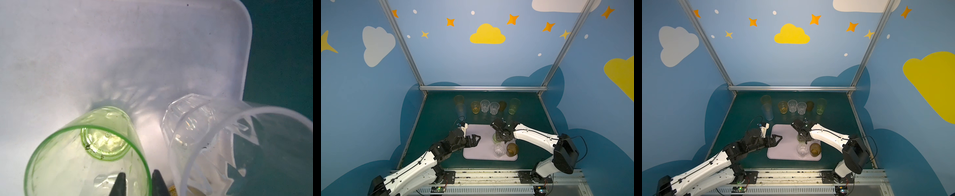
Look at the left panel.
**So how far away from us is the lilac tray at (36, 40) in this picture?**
129 mm.

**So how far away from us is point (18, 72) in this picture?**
131 mm.

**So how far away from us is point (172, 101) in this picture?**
167 mm.

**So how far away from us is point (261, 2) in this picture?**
169 mm.

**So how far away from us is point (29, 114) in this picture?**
139 mm.

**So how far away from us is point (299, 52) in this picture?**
188 mm.

